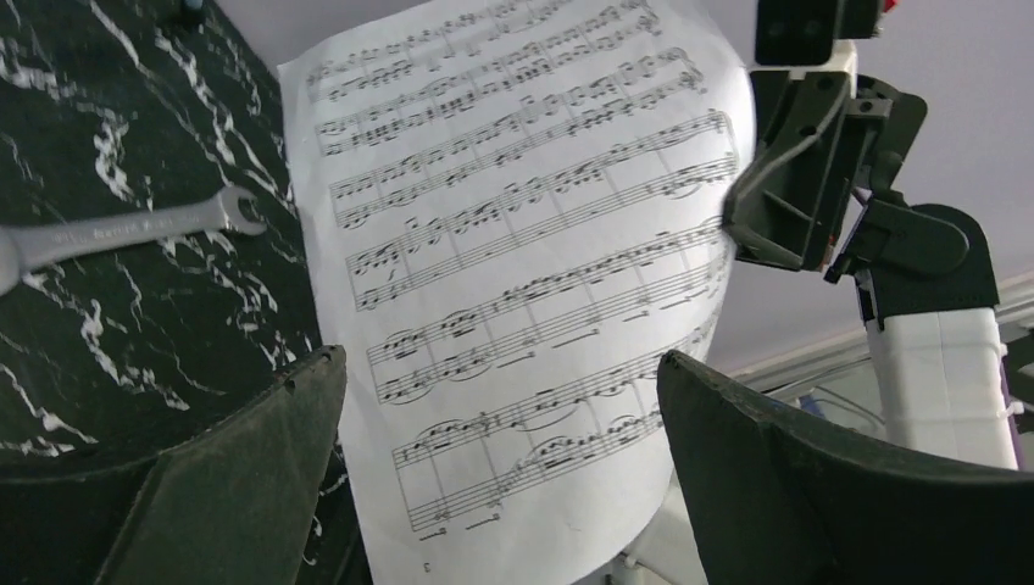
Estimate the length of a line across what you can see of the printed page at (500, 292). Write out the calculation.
Real span ~ 16.8 cm
Endpoints: (315, 292), (723, 292)
Span in the image = 723 - 315 = 408 px
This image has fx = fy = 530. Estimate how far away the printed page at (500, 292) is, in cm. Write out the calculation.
Depth = focal length * real span / span in the image = 530 * 16.8 / 408 = 21.8 cm
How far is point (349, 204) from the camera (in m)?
0.236
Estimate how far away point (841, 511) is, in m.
0.068
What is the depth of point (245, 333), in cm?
37.9
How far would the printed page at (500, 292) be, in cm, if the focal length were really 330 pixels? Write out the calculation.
Depth = focal length * real span / span in the image = 330 * 16.8 / 408 = 13.6 cm
